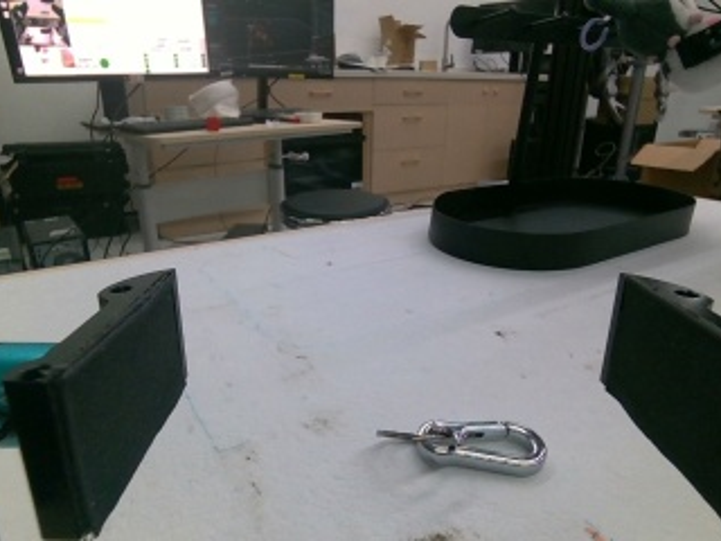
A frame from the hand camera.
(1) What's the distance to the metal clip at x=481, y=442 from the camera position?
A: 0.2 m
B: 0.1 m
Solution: A
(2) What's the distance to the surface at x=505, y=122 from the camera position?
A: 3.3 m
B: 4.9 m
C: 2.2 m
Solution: A
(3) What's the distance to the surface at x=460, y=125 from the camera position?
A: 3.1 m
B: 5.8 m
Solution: A
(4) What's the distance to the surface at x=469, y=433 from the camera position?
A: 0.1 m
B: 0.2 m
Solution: B
